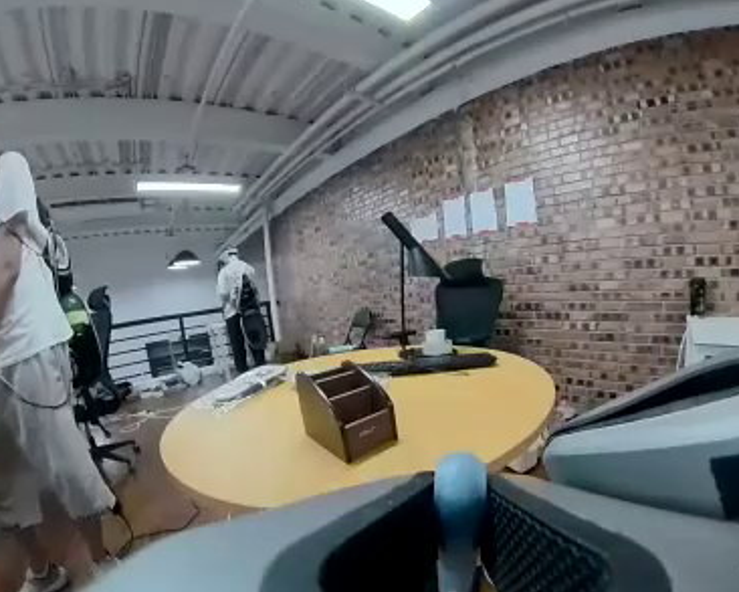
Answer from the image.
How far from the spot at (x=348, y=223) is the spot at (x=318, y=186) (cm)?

94.2 cm

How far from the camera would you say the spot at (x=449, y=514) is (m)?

0.086 m

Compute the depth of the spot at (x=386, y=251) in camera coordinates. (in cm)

305.6 cm

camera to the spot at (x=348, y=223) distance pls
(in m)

3.580 m

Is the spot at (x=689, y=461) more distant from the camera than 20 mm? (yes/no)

yes

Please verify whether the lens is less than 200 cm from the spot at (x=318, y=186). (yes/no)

no

